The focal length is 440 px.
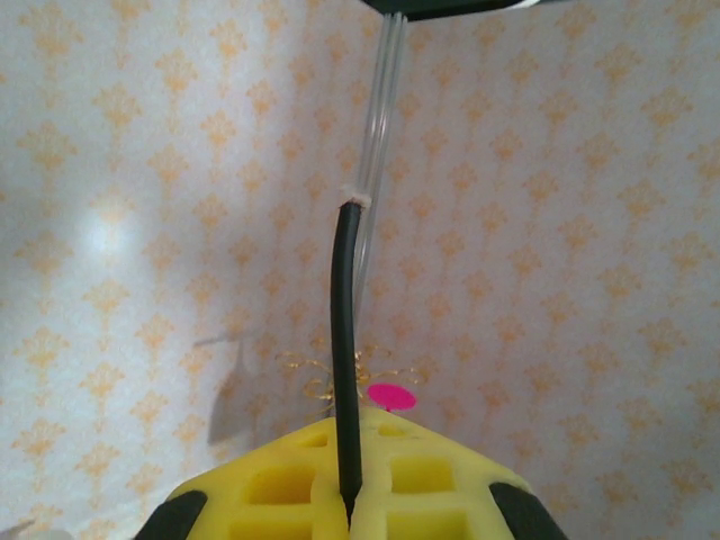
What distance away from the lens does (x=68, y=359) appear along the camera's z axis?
571mm

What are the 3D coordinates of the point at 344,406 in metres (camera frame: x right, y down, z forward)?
(-0.002, 0.022, 0.073)

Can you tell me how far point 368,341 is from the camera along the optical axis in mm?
953

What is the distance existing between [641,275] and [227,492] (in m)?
0.72

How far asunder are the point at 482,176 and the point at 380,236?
24.3 cm

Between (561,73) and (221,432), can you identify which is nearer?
(561,73)

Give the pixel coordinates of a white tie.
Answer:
(357, 199)

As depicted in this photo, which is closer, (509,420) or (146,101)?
(146,101)

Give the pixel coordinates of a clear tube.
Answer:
(383, 101)

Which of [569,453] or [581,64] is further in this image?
[569,453]

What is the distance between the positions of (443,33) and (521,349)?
584 mm

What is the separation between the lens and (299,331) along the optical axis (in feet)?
2.92

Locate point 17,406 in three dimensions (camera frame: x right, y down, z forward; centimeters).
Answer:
(-41.5, 16.7, 54.0)

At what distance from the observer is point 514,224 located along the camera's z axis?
746mm

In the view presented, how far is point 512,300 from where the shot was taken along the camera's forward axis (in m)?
0.76

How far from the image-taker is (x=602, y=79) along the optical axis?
25.44 inches

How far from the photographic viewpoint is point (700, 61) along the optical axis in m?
0.57

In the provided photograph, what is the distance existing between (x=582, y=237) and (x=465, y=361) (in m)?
0.30

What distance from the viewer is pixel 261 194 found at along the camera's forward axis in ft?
2.43
